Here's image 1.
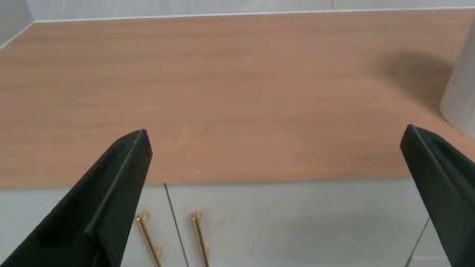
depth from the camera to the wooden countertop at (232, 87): 61.1 centimeters
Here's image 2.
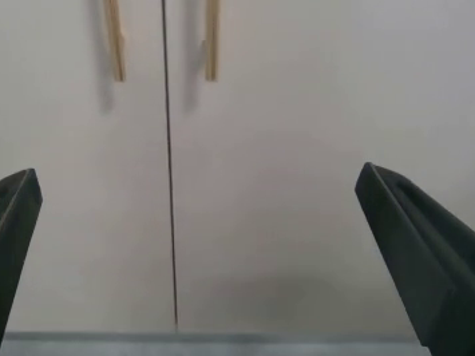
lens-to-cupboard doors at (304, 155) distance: 47.3 centimeters
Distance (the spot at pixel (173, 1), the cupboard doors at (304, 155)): 20.6 centimeters
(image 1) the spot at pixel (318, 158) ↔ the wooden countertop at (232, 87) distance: 22.7 centimeters
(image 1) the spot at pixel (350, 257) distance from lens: 59.7 centimeters
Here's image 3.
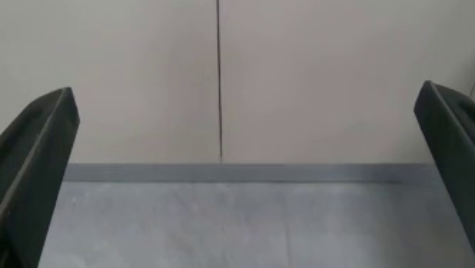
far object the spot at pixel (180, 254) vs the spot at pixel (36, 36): the spot at pixel (180, 254)
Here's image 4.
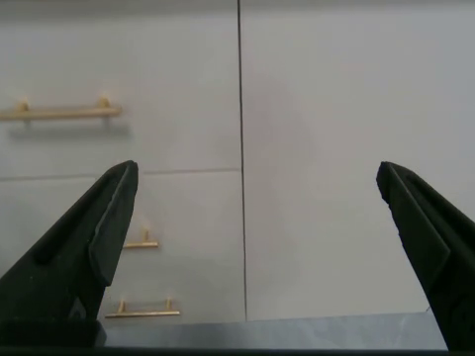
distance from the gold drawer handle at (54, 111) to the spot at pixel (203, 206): 20.7 centimeters
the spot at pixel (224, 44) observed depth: 28.6 centimeters
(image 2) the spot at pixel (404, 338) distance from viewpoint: 85.2 centimeters
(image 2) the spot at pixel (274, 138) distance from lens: 45.4 centimeters
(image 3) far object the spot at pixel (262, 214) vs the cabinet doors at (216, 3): the spot at pixel (262, 214)
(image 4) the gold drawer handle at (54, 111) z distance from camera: 31.7 centimeters
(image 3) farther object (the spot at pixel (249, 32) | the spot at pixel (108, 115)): the spot at pixel (108, 115)
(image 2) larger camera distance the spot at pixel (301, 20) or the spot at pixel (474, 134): the spot at pixel (474, 134)
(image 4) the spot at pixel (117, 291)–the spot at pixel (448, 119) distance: 57.5 centimeters
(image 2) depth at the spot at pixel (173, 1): 35.3 centimeters
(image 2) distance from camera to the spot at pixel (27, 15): 34.2 centimeters
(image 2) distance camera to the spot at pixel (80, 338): 79.2 centimeters
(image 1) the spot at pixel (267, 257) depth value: 59.4 centimeters
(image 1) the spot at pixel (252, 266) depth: 61.5 centimeters
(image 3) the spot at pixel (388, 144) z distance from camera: 85.8 centimeters
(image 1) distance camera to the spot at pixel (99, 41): 80.8 centimeters
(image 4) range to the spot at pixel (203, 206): 43.2 centimeters
